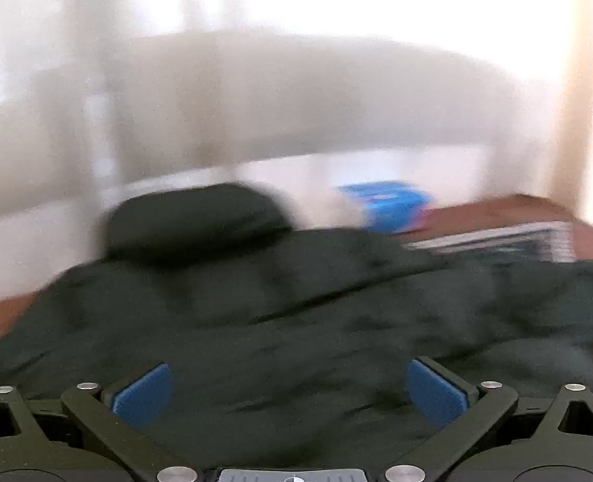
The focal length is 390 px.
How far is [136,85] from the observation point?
0.428m

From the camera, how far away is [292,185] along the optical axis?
0.579 m

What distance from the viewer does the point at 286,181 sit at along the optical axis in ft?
1.874

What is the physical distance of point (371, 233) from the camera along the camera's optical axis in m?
0.425

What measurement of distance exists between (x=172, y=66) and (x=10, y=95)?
21.3cm

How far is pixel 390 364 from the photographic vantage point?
0.289 metres

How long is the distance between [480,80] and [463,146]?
0.134 metres

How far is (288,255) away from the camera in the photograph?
392 mm

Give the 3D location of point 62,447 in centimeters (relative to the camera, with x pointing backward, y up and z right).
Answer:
(-5.8, -4.0, -4.6)

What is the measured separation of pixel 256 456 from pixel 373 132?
50.8 cm

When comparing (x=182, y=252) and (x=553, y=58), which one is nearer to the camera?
(x=182, y=252)

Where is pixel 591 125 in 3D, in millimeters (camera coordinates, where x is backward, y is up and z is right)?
(-702, 295, 701)

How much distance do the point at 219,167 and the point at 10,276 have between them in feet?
1.136

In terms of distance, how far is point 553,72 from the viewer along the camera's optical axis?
2.242ft

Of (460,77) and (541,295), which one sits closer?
(541,295)

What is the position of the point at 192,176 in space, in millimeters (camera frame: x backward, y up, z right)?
(-509, 89, -141)

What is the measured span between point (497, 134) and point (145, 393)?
2.638 feet

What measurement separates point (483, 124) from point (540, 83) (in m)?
0.212

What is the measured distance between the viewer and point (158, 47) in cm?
41.8

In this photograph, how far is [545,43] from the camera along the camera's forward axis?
25.08 inches

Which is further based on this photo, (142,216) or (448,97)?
(448,97)
